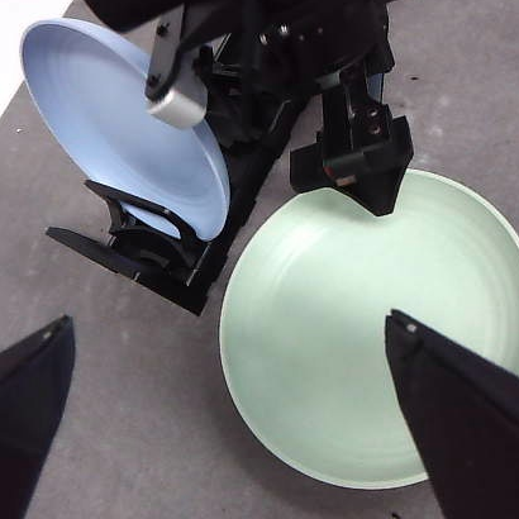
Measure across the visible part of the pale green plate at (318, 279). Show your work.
Actual size ≈ 19.8 cm
Edge pixels: (257, 437), (491, 206)
Size in pixels = sqrt((491 - 257)^2 + (437 - 206)^2) = 329 px
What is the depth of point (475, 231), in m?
0.35
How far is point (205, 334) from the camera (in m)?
0.43
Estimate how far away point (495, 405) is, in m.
0.09
